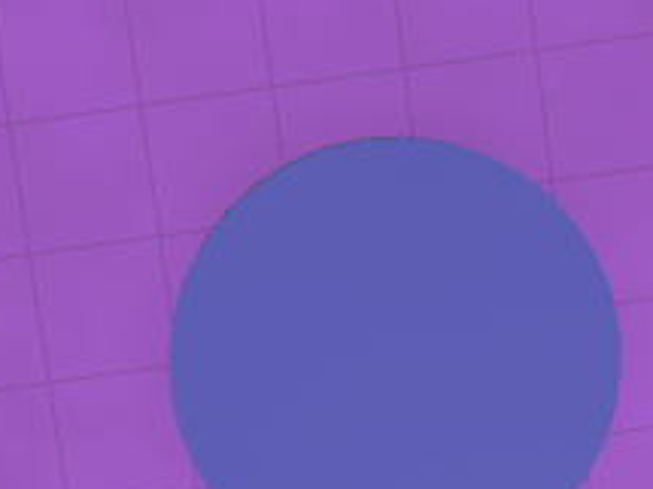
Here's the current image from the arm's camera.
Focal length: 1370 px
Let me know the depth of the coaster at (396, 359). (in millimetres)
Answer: 280 millimeters
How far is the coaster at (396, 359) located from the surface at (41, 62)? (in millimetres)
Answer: 93 millimeters
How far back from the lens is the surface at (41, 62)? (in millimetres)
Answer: 271 millimeters
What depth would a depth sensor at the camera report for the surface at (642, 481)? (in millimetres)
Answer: 292 millimeters
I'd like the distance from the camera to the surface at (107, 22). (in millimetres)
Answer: 271 millimeters
